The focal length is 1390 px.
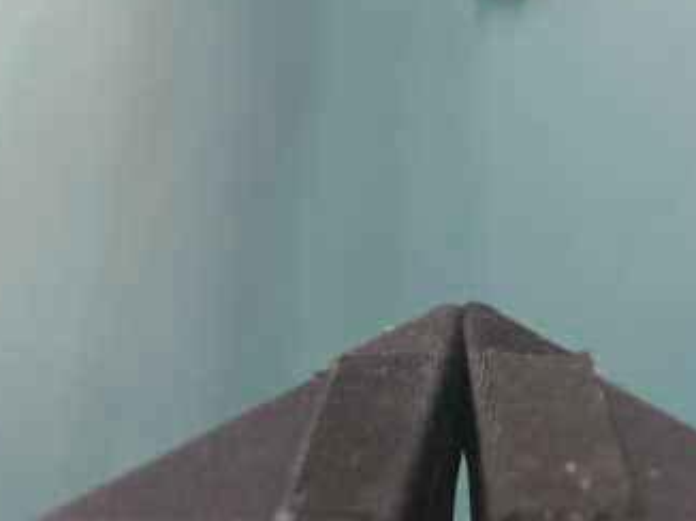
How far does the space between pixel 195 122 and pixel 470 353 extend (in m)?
0.383

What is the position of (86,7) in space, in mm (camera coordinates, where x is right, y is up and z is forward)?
(-101, 98, 559)

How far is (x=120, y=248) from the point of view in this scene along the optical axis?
47.7 cm

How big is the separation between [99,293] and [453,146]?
12.9cm

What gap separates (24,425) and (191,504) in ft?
1.168

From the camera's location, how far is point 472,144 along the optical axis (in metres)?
0.479

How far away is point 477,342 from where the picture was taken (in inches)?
5.41

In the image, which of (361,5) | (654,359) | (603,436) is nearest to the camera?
(603,436)

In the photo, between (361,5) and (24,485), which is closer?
(24,485)

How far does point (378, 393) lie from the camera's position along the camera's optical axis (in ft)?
0.394

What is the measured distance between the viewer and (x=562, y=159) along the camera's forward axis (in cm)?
46.7

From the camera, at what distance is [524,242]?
448 millimetres

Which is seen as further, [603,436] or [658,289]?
[658,289]

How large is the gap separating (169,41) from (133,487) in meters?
0.455

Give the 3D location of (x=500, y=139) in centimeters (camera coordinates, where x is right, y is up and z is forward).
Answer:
(5.2, 4.2, 47.8)

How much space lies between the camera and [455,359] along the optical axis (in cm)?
13.9

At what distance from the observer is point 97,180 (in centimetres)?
50.0

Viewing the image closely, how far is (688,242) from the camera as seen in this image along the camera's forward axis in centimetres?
43.7

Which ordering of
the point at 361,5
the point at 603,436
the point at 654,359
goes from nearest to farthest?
1. the point at 603,436
2. the point at 654,359
3. the point at 361,5

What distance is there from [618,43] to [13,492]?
10.09 inches

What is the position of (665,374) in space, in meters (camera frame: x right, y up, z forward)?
(0.094, -0.034, 0.406)

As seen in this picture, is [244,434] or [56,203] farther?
[56,203]

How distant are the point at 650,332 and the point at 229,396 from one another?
0.130 metres
